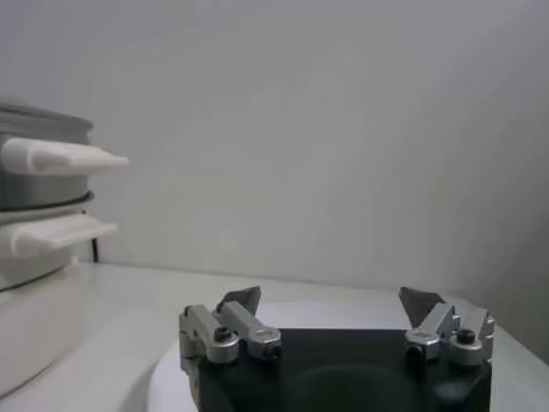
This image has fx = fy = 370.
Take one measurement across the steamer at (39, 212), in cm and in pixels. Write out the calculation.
True span ≈ 21.4 cm
Edge pixels: (39, 110), (39, 371)
Span in the image = 371 − 110 = 261 px
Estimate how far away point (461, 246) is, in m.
0.640
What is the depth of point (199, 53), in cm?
58.7
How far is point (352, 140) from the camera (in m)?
0.608
